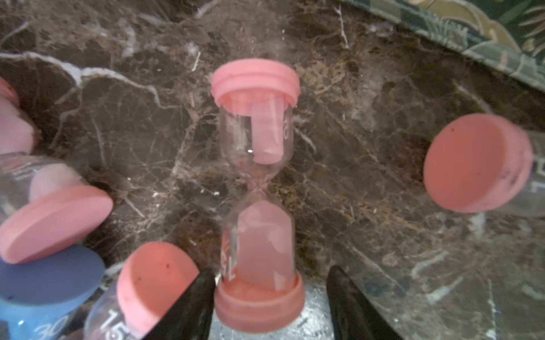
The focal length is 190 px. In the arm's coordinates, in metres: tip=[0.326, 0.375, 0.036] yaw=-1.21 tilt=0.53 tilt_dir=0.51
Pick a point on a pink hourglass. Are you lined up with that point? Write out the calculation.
Pink hourglass: pixel (254, 315)
Where the gripper would land: (272, 277)
Gap right in the image ~ -0.006 m
Gap up in the image ~ -0.004 m
Image right, in the arm's axes = (cos(yaw), sin(yaw)) = (cos(-1.21), sin(-1.21)) = (0.353, -0.936)
Image up, in the arm's axes = (-sin(yaw), cos(yaw)) = (0.936, 0.353)
Move = gap right * image right + gap up * image up = -0.006 * (0.353, -0.936) + (-0.004) * (0.936, 0.353) = (-0.006, 0.004) m
Goal = tip + move = (0.326, 0.375) + (-0.006, 0.004) = (0.320, 0.379) m
Distance to move = sqrt((-0.006)**2 + 0.004**2) = 0.007 m
Lined up (within 0.02 m)? 0.007 < 0.02, so yes
